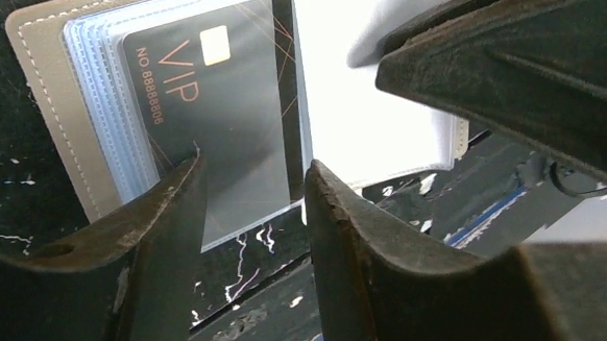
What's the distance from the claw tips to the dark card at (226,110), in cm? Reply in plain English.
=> The straight-line distance between the gripper tips and the dark card at (226,110) is 2.1 cm.
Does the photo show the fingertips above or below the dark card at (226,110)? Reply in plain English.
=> The fingertips appear below the dark card at (226,110) in the photo.
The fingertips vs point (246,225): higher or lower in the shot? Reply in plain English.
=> The fingertips are higher in the shot.
